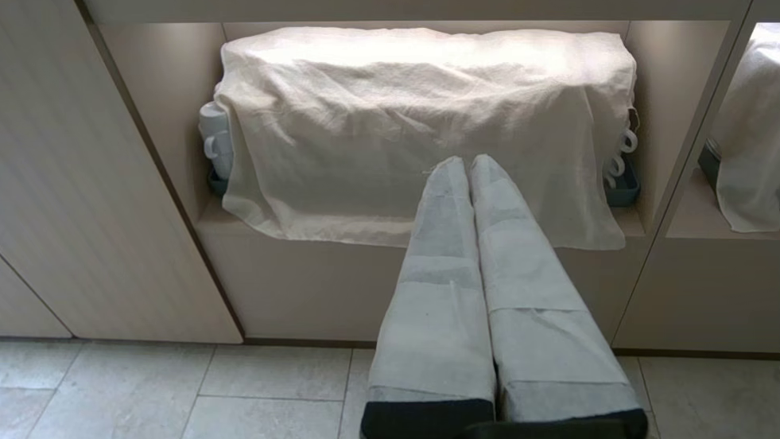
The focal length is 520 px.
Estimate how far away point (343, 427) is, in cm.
108.8
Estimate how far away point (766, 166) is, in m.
0.883
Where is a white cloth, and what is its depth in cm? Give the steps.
Position in the image: (354, 102)
Opposite edges: (232, 135), (619, 140)
Span in the image = √((619 - 232)² + (140 - 135)²) = 387 px
True span ≈ 67.2 cm
Depth = focal length × true span / span in the image = 520 × 67.2 / 387 = 90.3 cm
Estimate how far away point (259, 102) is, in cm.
90.8
